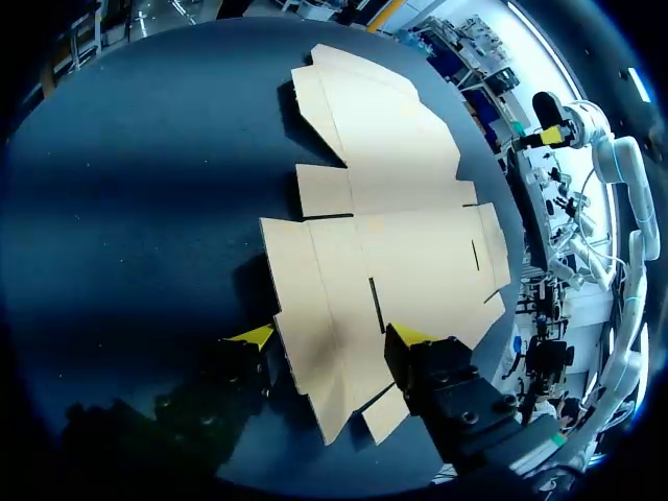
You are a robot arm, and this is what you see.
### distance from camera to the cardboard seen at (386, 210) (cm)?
The depth is 18.0cm.

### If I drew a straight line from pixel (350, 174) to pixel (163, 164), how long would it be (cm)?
Somewhere around 13.7cm.

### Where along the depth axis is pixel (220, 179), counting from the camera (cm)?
Roughly 12.0cm.

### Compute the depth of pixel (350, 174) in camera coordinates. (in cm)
Looks like 16.8cm.

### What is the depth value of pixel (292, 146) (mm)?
Somewhere near 151mm.

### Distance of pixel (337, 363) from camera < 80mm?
no

